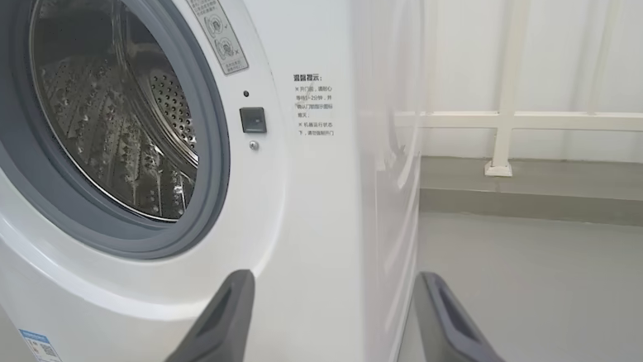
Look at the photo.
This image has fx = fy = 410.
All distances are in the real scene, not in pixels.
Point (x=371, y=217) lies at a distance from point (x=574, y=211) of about 82.3 cm.
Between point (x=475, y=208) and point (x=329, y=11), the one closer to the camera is point (x=329, y=11).
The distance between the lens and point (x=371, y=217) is 35.8 cm.
